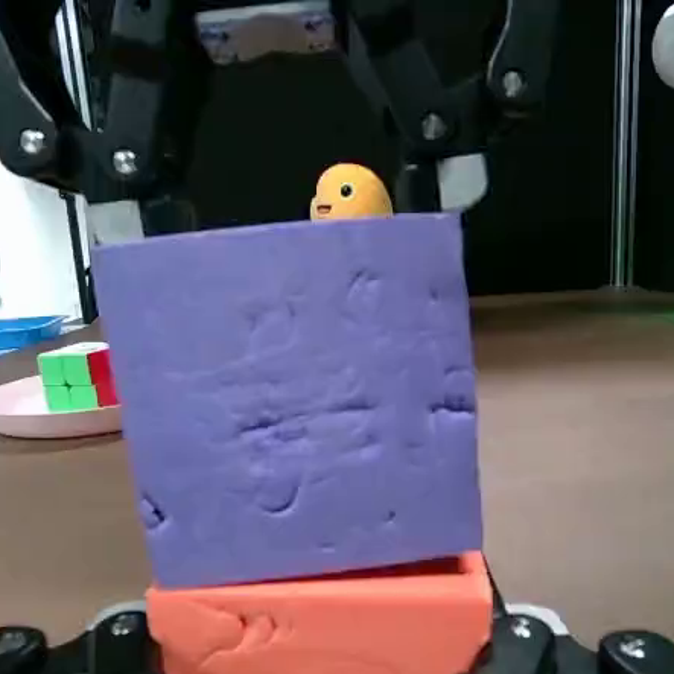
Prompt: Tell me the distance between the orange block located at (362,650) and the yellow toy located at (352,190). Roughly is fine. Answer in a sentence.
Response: The distance from the orange block located at (362,650) to the yellow toy located at (352,190) is 0.76m.

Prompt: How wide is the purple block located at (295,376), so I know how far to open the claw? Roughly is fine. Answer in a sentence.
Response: Width-wise, the purple block located at (295,376) comes in at 0.06m.

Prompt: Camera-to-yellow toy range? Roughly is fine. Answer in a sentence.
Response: The camera sees the yellow toy at a depth of 0.80m.

